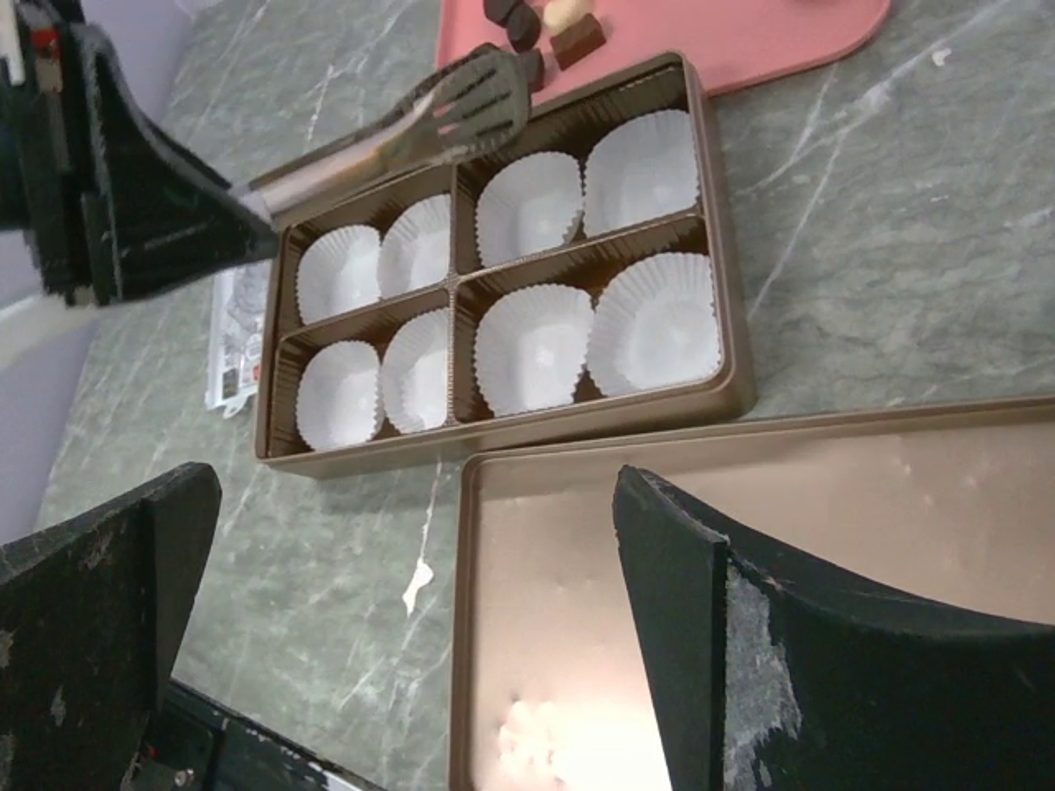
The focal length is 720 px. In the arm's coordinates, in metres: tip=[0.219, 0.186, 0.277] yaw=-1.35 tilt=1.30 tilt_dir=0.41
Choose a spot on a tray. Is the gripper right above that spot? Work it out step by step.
Tray: pixel (658, 86)
Going straight down, the gripper lands at: (747, 588)
Error right in the picture ≈ 0.004 m
Error up in the picture ≈ 0.278 m
Picture right, in the arm's axes = (cos(yaw), sin(yaw)) = (cos(-1.35), sin(-1.35)) = (0.219, -0.976)
Picture up, in the arm's axes = (-sin(yaw), cos(yaw)) = (0.976, 0.219)
Move = error right × picture right + error up × picture up = 0.004 × (0.219, -0.976) + 0.278 × (0.976, 0.219) = (0.272, 0.057) m
Goal = tip + move = (0.219, 0.186) + (0.272, 0.057) = (0.491, 0.243) m
Distance to move = √(0.272² + 0.057²) = 0.278 m
Lined up (within 0.02 m)? 0.278 ≥ 0.02, so no
